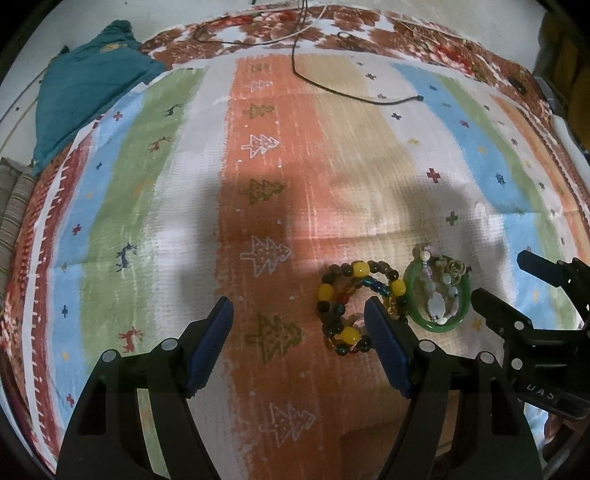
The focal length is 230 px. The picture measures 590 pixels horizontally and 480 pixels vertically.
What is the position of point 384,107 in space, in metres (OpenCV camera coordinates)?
(0.123, -0.195, 0.267)

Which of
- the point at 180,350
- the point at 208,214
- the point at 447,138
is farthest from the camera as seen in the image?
the point at 447,138

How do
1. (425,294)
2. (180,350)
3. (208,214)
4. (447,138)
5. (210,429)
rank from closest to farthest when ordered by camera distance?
(180,350) → (210,429) → (425,294) → (208,214) → (447,138)

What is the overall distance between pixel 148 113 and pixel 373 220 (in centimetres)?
38.0

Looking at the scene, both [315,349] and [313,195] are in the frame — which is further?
[313,195]

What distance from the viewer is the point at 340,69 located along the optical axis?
1.009ft

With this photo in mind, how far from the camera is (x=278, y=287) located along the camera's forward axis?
0.175 m

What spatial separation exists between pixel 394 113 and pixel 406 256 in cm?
21.2

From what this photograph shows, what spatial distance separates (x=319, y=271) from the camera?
18.1 cm

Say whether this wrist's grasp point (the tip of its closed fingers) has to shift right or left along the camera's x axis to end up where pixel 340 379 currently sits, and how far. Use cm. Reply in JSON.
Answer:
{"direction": "right", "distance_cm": 3.1}

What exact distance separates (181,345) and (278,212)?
144mm

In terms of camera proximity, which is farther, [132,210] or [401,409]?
[132,210]

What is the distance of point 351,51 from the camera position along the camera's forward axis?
355 mm

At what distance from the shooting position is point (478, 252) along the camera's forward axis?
7.24 inches

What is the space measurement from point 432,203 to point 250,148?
0.666 ft

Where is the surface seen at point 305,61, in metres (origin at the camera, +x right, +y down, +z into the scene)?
(0.012, -0.336, 0.319)

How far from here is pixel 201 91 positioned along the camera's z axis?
0.921 ft

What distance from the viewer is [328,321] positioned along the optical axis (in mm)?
163

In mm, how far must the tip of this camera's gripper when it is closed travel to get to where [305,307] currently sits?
41

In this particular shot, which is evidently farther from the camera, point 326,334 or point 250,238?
point 250,238

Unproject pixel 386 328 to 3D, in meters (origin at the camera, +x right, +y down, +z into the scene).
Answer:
(0.038, 0.037, 0.089)

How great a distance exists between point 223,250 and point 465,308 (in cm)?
22.7

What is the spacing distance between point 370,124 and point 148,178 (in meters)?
0.278

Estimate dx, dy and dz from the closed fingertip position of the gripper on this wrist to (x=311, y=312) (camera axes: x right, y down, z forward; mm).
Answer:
(10, 18, 37)

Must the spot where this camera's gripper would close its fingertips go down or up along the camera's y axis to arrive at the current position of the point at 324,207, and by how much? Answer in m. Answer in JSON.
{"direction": "up", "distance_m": 0.067}

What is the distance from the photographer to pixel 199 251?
0.595 feet

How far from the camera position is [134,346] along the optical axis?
14.8 cm
